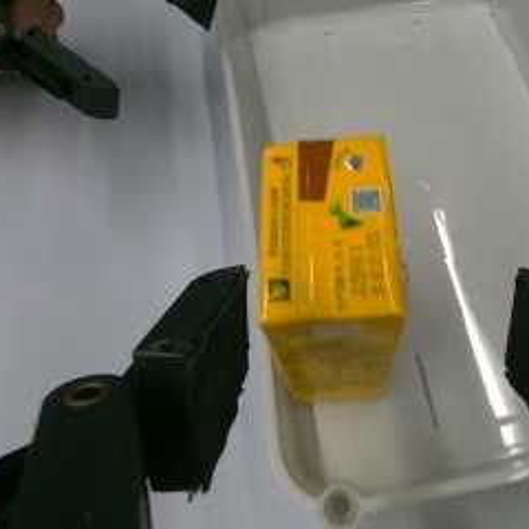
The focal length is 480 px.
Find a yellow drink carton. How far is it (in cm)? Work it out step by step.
Pixel: (331, 294)
Endpoints: (261, 272), (400, 266)
Apparent size = sqrt((400 - 261)**2 + (272 - 266)**2) = 139 px
True size ~ 3.9 cm
Distance from the camera = focal length * true size / apparent size = 480 * 3.9 / 139 = 13.5 cm
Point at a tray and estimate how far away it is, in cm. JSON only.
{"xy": [461, 78], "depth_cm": 31.5}
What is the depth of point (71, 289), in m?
0.250
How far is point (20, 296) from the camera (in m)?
0.248
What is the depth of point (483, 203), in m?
0.272
